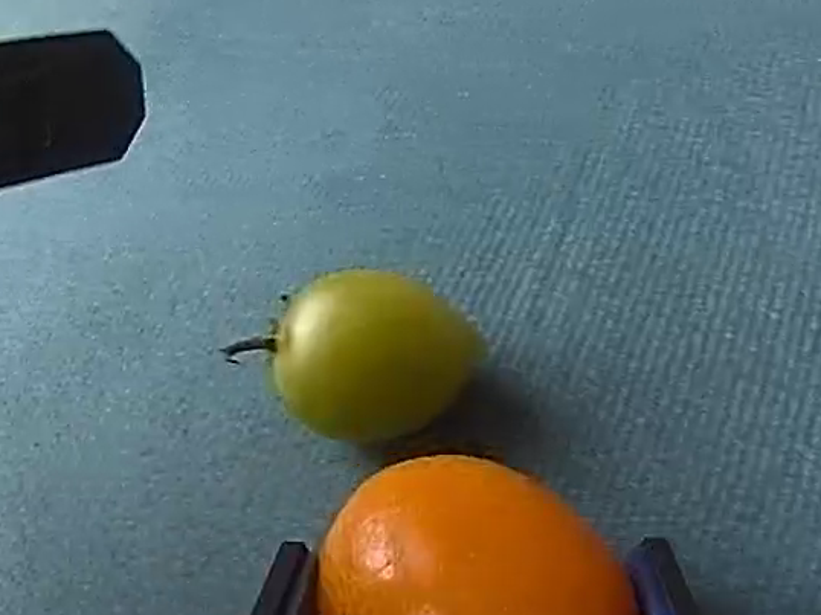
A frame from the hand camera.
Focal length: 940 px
What's the minimum gripper opening that fits around the green tomato near <368, 348>?
30 mm
I'd like to know which is nearer the camera: the green tomato near <368, 348> or the orange fruit near <478, 611>.
the orange fruit
What's the as-the-crow-flies distance from the green tomato near <368, 348> to the orange fruit near <478, 611>?
53 mm
